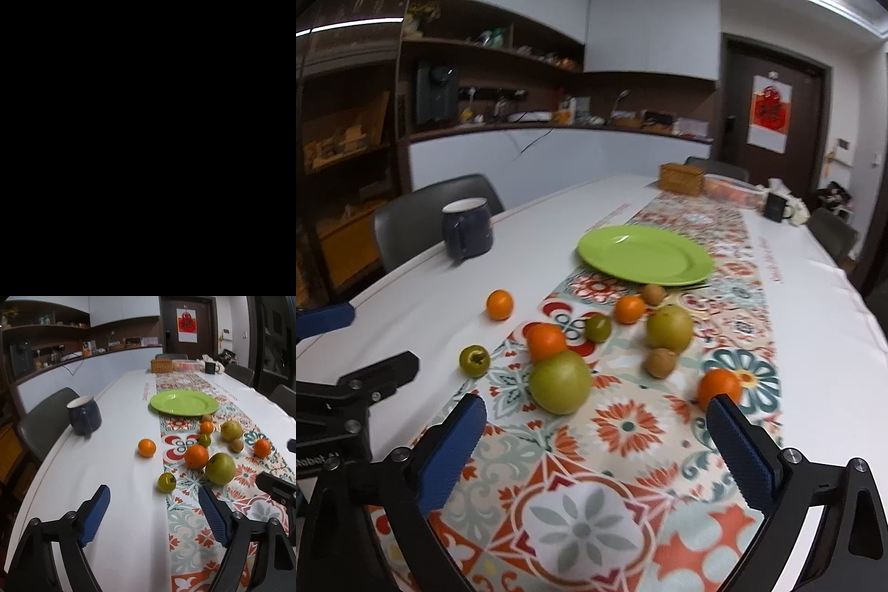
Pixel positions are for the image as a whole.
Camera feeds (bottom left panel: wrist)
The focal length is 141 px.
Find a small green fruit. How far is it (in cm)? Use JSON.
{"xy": [166, 482], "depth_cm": 19.3}
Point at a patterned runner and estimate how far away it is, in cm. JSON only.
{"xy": [201, 523], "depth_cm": 16.2}
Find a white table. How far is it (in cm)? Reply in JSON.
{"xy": [114, 436], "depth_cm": 32.9}
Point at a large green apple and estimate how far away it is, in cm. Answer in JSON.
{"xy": [220, 469], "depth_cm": 18.2}
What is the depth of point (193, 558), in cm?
12.7
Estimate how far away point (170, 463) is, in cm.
25.1
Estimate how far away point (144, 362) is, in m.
1.76
